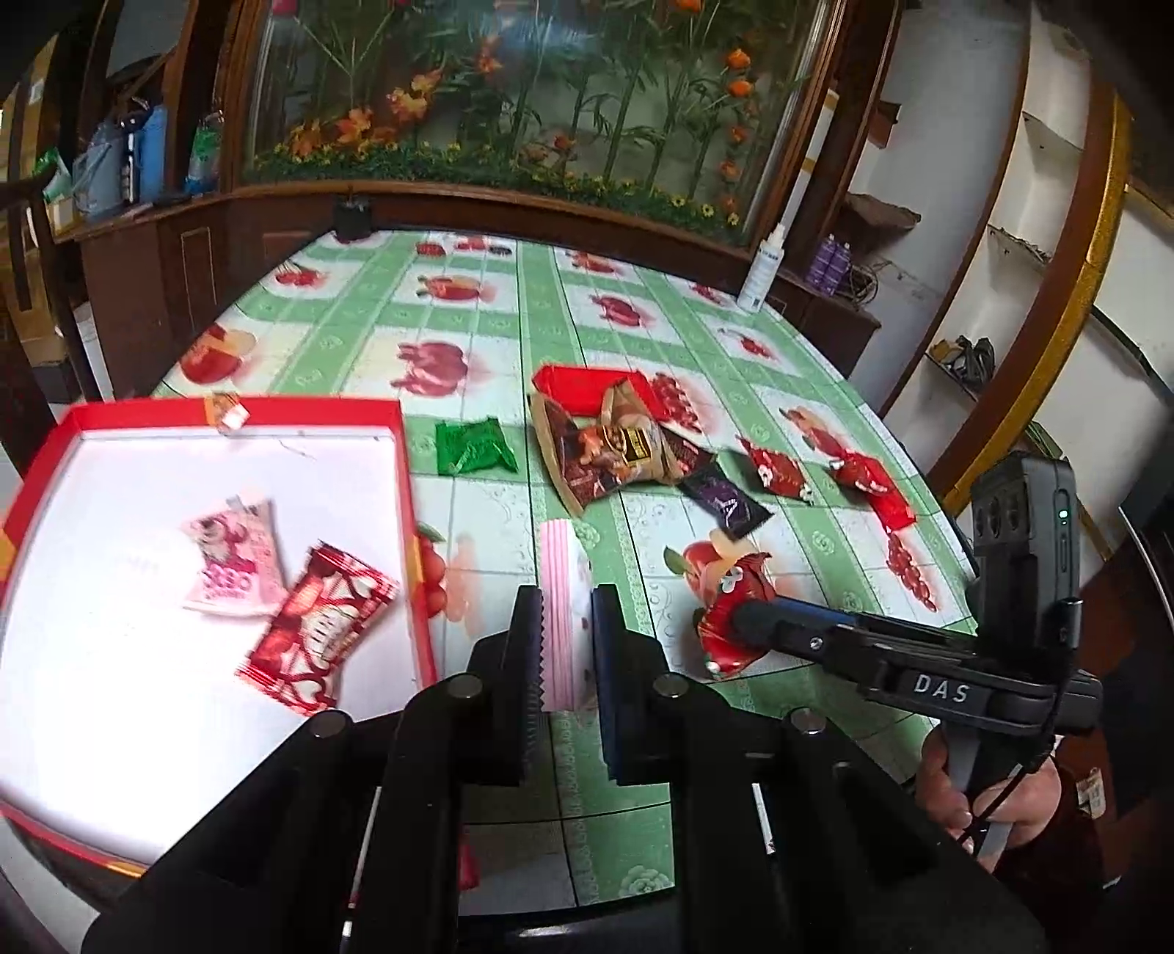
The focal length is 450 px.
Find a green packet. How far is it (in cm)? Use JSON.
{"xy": [474, 448], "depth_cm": 27.6}
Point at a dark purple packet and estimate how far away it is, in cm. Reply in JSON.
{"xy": [723, 503], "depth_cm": 29.3}
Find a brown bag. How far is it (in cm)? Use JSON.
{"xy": [610, 448], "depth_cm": 27.2}
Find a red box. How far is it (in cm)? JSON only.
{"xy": [400, 456], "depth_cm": 24.1}
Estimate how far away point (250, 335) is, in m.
0.332
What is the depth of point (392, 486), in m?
0.247
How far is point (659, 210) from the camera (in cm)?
129.1
